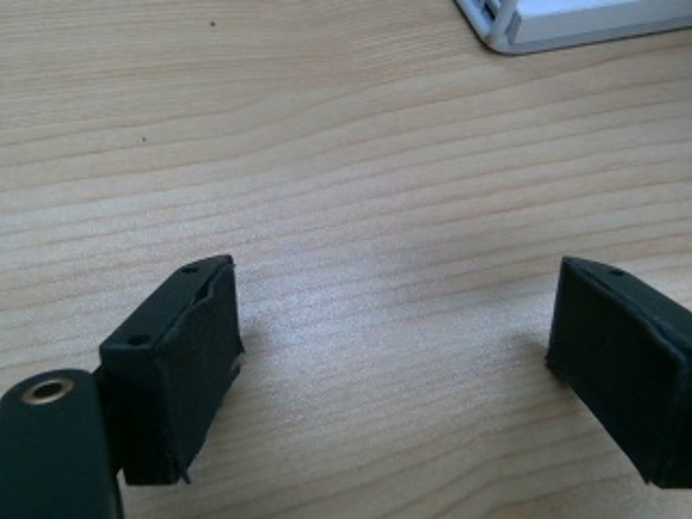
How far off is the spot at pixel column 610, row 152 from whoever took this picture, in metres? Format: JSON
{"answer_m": 0.133}
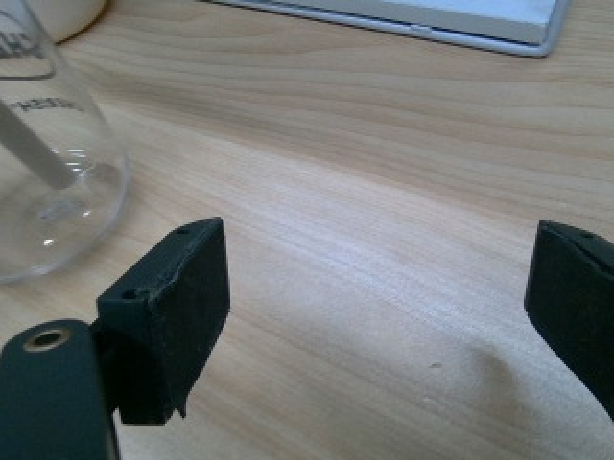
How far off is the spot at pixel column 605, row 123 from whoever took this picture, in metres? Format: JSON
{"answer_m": 0.153}
